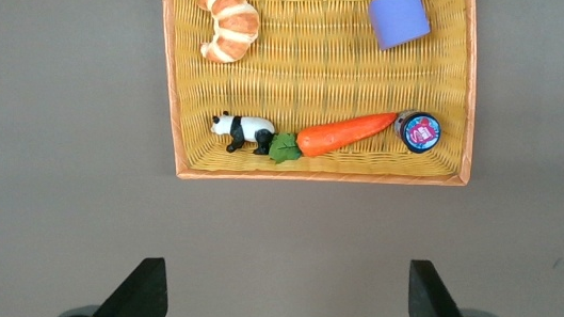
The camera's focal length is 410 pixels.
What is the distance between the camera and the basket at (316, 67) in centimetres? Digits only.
58.3

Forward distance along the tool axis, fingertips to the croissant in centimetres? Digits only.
38.2

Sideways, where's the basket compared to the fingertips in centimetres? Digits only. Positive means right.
1.3

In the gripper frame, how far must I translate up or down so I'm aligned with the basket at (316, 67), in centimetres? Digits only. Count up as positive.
11.0

